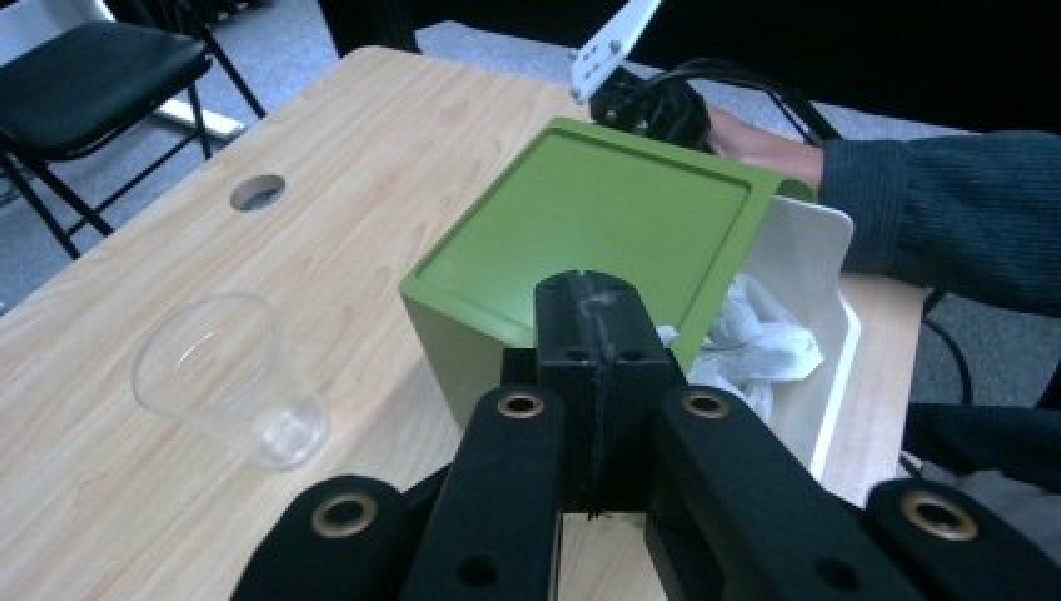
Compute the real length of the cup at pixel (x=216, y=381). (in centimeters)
10.1 cm
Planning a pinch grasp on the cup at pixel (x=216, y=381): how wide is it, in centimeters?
6.7 cm
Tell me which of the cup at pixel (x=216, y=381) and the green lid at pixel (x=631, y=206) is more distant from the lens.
The cup
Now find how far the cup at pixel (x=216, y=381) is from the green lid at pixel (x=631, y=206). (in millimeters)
239 mm
